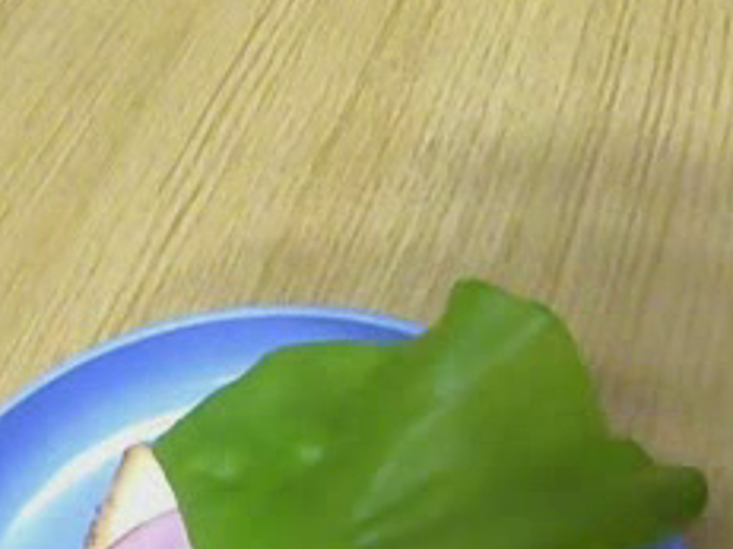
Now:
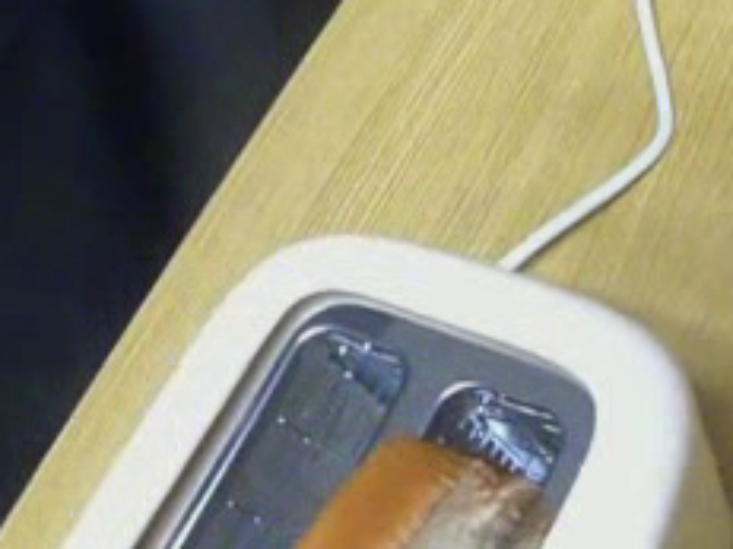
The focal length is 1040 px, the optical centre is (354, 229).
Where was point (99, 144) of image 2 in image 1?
out of view
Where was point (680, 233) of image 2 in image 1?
out of view
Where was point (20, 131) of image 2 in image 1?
out of view
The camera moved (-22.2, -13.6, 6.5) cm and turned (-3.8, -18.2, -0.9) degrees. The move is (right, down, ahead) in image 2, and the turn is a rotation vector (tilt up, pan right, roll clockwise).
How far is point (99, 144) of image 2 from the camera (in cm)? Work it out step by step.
Same point in image 1: out of view, so can't triangulate
Estimated depth ≈ 86.8 cm
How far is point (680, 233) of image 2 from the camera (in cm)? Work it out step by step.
Same point in image 1: out of view, so can't triangulate
Estimated depth ≈ 40.2 cm
